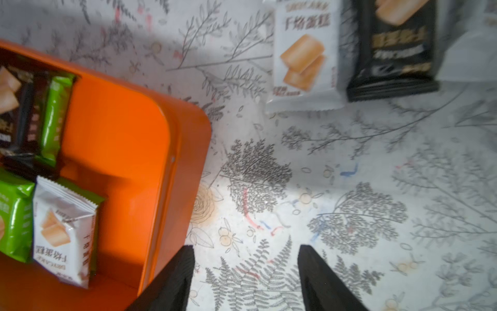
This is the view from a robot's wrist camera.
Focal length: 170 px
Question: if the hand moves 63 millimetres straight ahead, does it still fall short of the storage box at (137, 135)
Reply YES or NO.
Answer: YES

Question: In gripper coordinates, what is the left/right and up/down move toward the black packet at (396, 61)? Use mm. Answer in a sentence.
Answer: To center the black packet at (396, 61) on the tool axis, the gripper moves 93 millimetres right and 89 millimetres up.

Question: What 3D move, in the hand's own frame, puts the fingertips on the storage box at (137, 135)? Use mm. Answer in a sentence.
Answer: The hand-frame displacement from the fingertips to the storage box at (137, 135) is 98 millimetres left, 33 millimetres up and 83 millimetres forward.

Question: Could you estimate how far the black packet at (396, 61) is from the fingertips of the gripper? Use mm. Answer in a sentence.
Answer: The gap from the gripper tips to the black packet at (396, 61) is around 142 millimetres.

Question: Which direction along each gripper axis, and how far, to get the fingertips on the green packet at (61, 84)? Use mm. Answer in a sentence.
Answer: The fingertips will meet the green packet at (61, 84) after a gripper-frame move of 156 millimetres left, 72 millimetres up and 91 millimetres forward.

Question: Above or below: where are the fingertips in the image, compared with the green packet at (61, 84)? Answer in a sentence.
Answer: In the image, the fingertips are below the green packet at (61, 84).

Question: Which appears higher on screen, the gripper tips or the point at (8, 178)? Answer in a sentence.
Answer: The point at (8, 178) is higher in the image.

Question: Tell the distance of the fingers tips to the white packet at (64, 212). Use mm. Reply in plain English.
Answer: Straight-line range from the fingertips to the white packet at (64, 212): 153 millimetres.

